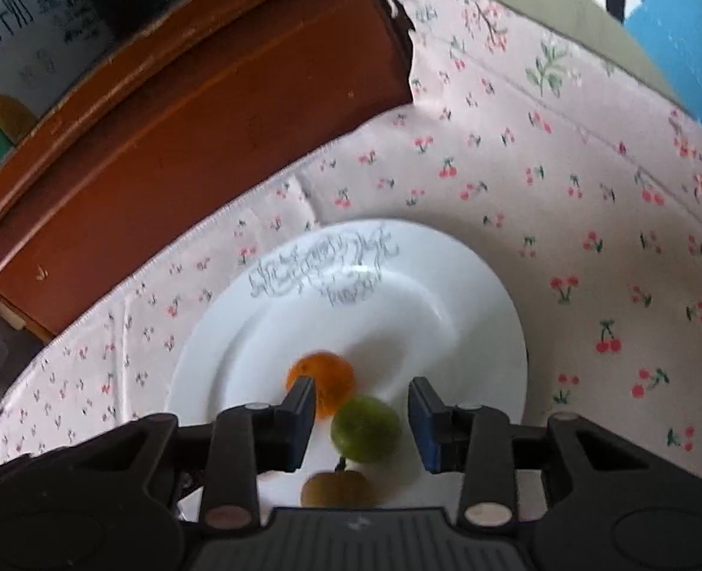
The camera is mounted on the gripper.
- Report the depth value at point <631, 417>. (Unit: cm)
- 15 centimeters.
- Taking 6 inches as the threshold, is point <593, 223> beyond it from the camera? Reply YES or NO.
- YES.
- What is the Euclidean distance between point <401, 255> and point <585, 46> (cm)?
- 15 centimeters.
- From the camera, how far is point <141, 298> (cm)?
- 35 centimeters.
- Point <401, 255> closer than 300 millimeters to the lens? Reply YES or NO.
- YES.
